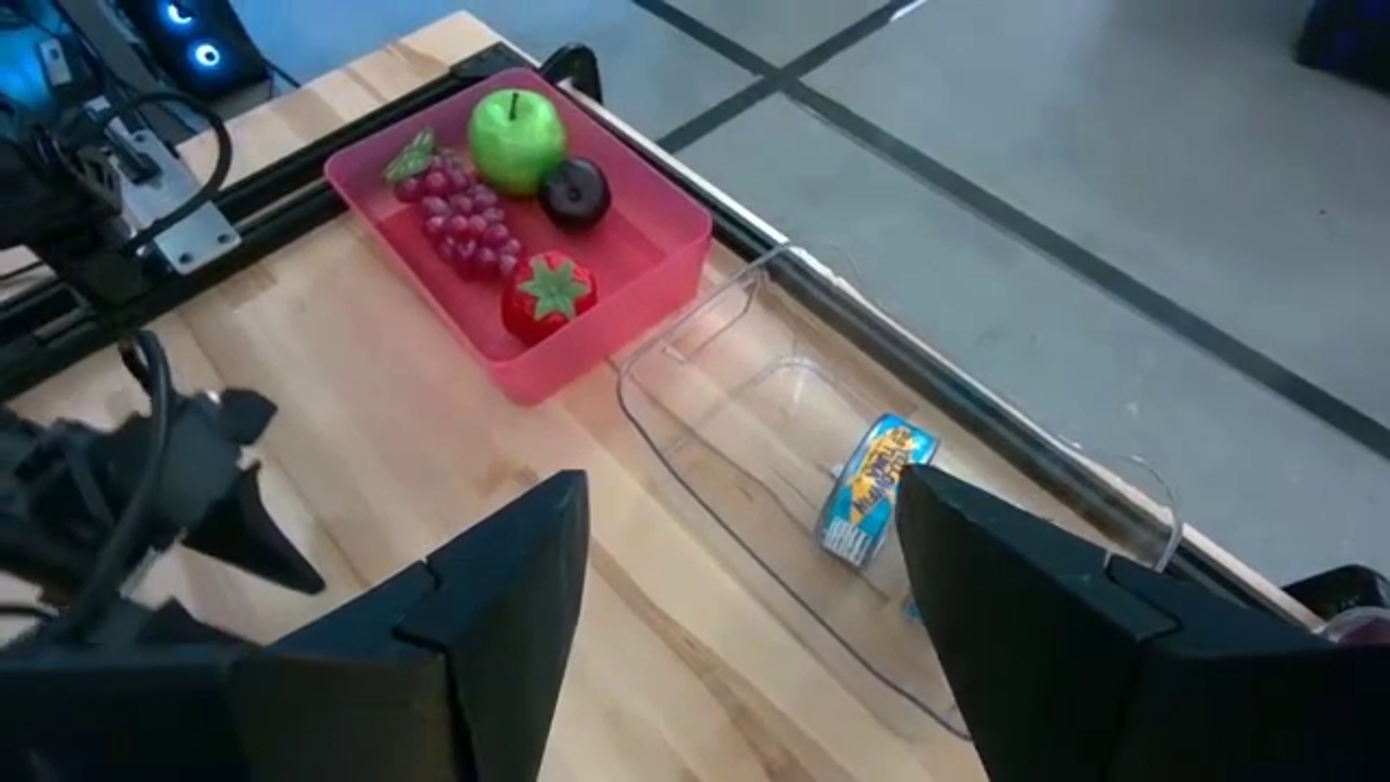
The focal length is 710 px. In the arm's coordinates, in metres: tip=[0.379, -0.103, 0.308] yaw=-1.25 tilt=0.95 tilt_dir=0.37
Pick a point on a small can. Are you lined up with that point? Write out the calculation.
Small can: pixel (895, 446)
Going straight down, the gripper lands at: (756, 754)
Gap right in the image ≈ 0.079 m
Gap up in the image ≈ 0.135 m
Image right, in the arm's axes = (cos(yaw), sin(yaw)) = (cos(-1.25), sin(-1.25)) = (0.315, -0.949)
Image up, in the arm's axes = (-sin(yaw), cos(yaw)) = (0.949, 0.315)
Move = gap right · image right + gap up · image up = 0.079 · (0.315, -0.949) + 0.135 · (0.949, 0.315) = (0.153, -0.032) m
Target = tip + move = (0.379, -0.103) + (0.153, -0.032) = (0.532, -0.135) m
Length of the move = √(0.153² + (-0.032)²) = 0.156 m
Lined up (within 0.02 m)? 0.156 ≥ 0.02, so no
